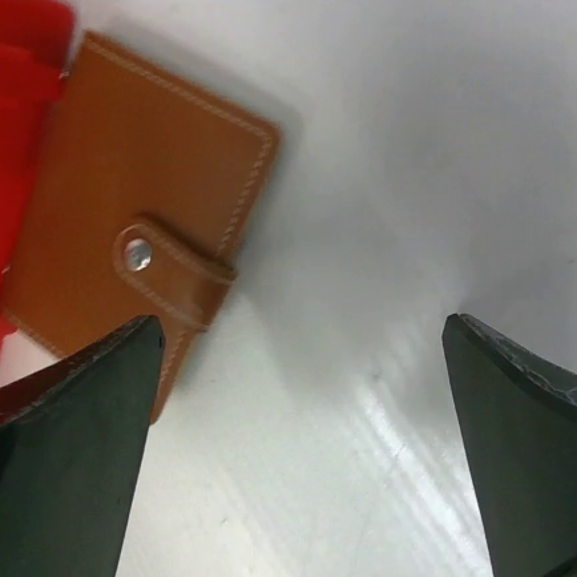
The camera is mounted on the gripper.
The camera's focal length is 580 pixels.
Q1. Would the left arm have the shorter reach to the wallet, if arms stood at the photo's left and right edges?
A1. yes

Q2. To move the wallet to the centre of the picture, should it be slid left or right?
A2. right

